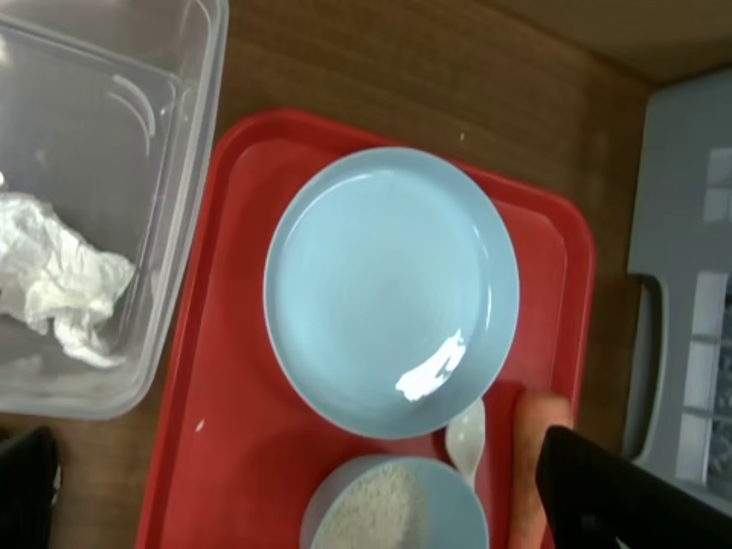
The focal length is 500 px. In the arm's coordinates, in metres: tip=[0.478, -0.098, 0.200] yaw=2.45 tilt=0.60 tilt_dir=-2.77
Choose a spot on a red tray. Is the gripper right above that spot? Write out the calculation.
Red tray: at (249, 450)
Spot straight below the gripper: (187, 352)
Gap right in the picture ≈ 0.039 m
Gap up in the picture ≈ -0.061 m
Picture right, in the arm's axes = (cos(yaw), sin(yaw)) = (cos(2.45), sin(2.45)) = (-0.770, 0.638)
Picture up, in the arm's axes = (-sin(yaw), cos(yaw)) = (-0.638, -0.770)
Move = gap right × picture right + gap up × picture up = 0.039 × (-0.770, 0.638) + (-0.061) × (-0.638, -0.770) = (0.009, 0.072) m
Goal = tip + move = (0.478, -0.098) + (0.009, 0.072) = (0.487, -0.026) m
Length of the move = √(0.009² + 0.072²) = 0.073 m
Lined up (within 0.02 m)? 0.073 ≥ 0.02, so no
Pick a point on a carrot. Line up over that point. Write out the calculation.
Carrot: at (543, 410)
Spot straight below the gripper: (187, 352)
Gap right in the picture ≈ 0.237 m
Gap up in the picture ≈ -0.041 m
Picture right, in the arm's axes = (cos(yaw), sin(yaw)) = (cos(2.45), sin(2.45)) = (-0.770, 0.638)
Picture up, in the arm's axes = (-sin(yaw), cos(yaw)) = (-0.638, -0.770)
Move = gap right × picture right + gap up × picture up = 0.237 × (-0.770, 0.638) + (-0.041) × (-0.638, -0.770) = (-0.156, 0.183) m
Goal = tip + move = (0.478, -0.098) + (-0.156, 0.183) = (0.322, 0.085) m
Length of the move = √((-0.156)² + 0.183²) = 0.240 m
Lined up before the move (within 0.02 m)? 0.240 ≥ 0.02, so no
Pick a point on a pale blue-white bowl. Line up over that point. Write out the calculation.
Pale blue-white bowl: at (391, 275)
Spot straight below the gripper: (187, 352)
Gap right in the picture ≈ 0.133 m
Gap up in the picture ≈ 0.050 m
Picture right, in the arm's axes = (cos(yaw), sin(yaw)) = (cos(2.45), sin(2.45)) = (-0.770, 0.638)
Picture up, in the arm's axes = (-sin(yaw), cos(yaw)) = (-0.638, -0.770)
Move = gap right × picture right + gap up × picture up = 0.133 × (-0.770, 0.638) + 0.050 × (-0.638, -0.770) = (-0.134, 0.046) m
Goal = tip + move = (0.478, -0.098) + (-0.134, 0.046) = (0.344, -0.052) m
Length of the move = √((-0.134)² + 0.046²) = 0.142 m
Lined up before the move (within 0.02 m)? 0.142 ≥ 0.02, so no
